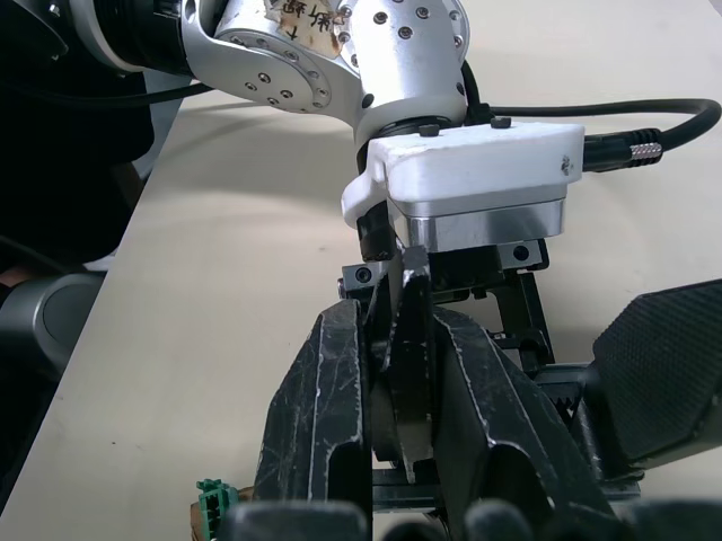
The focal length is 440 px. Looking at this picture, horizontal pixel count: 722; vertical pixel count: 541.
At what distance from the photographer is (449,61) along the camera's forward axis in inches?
6.63

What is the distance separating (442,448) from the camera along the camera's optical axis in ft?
0.251

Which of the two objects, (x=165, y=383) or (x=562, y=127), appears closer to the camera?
(x=562, y=127)

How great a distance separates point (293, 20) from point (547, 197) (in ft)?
0.454

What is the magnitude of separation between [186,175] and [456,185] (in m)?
0.208

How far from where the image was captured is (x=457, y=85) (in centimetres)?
16.9

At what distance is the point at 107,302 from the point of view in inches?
8.58

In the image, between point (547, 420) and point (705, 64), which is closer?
point (547, 420)

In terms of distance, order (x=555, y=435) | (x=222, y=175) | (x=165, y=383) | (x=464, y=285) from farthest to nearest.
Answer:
(x=222, y=175) > (x=165, y=383) > (x=464, y=285) > (x=555, y=435)

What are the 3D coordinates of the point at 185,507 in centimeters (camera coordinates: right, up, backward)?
(-7.0, -9.1, -16.7)

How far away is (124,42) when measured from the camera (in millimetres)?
208

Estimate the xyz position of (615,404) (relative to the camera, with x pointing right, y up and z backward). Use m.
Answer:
(0.058, -0.031, -0.103)

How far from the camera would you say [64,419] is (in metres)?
0.187

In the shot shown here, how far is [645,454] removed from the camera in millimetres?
92

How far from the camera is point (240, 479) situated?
0.171 m

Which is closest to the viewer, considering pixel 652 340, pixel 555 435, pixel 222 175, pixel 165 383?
pixel 555 435

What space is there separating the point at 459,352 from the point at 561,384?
69 mm

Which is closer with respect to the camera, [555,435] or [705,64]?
[555,435]

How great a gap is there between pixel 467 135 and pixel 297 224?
0.144 metres

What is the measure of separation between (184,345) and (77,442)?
0.186ft

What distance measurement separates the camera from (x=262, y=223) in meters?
0.239

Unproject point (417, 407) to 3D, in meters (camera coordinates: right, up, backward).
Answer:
(0.009, -0.024, -0.078)

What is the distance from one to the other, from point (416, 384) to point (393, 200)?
0.170 ft
